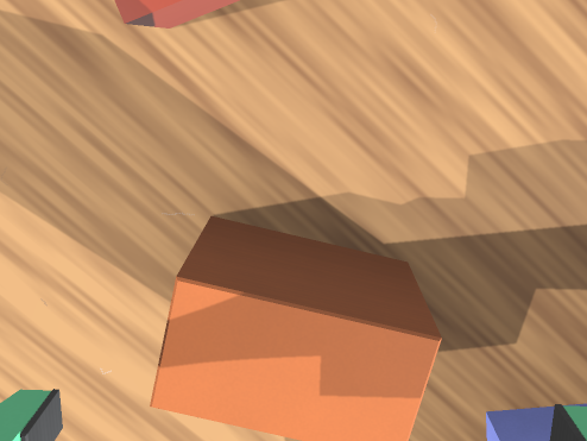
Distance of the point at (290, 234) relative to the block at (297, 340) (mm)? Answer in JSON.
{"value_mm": 50}
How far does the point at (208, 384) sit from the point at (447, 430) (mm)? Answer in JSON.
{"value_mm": 100}
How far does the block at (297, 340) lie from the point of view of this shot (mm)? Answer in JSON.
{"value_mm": 140}
